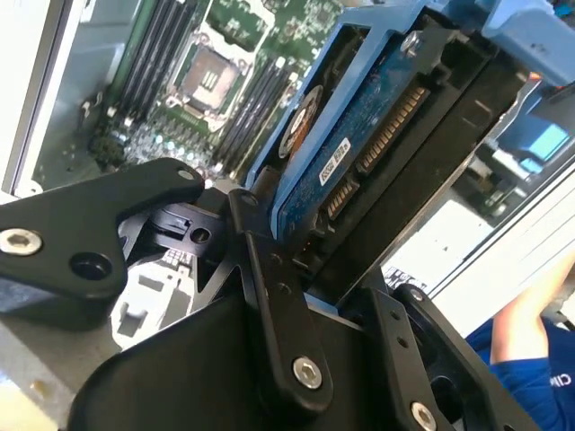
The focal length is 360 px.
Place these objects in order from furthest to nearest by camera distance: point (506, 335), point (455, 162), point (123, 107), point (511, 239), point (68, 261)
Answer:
1. point (506, 335)
2. point (123, 107)
3. point (511, 239)
4. point (455, 162)
5. point (68, 261)

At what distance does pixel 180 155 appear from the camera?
0.457 metres

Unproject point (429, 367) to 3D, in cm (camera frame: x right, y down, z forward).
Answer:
(4.2, 4.6, 10.4)

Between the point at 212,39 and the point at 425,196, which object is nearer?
the point at 425,196

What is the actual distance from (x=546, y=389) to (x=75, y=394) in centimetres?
89.7

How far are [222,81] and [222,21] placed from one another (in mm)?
61

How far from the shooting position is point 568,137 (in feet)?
0.999

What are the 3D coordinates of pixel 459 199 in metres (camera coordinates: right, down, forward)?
(0.171, -0.014, 0.349)

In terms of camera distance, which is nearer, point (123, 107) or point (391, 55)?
point (391, 55)

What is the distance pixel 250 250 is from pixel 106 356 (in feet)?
0.130

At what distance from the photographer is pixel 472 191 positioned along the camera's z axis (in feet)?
1.243

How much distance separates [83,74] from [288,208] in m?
0.308

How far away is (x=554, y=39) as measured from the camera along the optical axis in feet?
0.228

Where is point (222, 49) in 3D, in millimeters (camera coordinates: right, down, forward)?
(-70, -181, 392)

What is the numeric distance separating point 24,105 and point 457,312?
1.556 ft

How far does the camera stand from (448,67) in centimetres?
8.4

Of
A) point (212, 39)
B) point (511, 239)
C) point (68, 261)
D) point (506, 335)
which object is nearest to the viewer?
point (68, 261)

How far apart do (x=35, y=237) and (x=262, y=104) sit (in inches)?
15.11

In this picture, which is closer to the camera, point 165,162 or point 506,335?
point 165,162

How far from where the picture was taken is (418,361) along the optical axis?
0.280 feet

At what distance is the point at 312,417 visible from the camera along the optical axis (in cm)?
6.1

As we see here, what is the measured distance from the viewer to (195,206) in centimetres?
10.8

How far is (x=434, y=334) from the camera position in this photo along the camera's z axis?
4.18 inches
